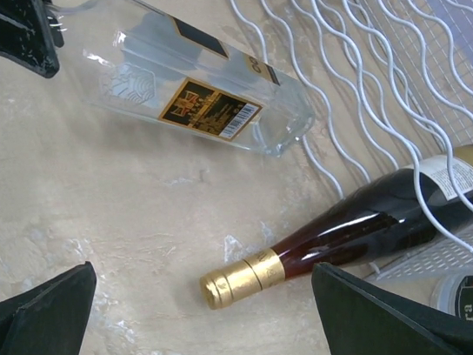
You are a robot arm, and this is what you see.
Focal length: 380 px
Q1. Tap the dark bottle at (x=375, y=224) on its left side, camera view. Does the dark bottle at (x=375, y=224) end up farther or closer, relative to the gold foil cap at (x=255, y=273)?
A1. farther

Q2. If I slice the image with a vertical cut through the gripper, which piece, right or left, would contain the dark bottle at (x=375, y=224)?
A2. right

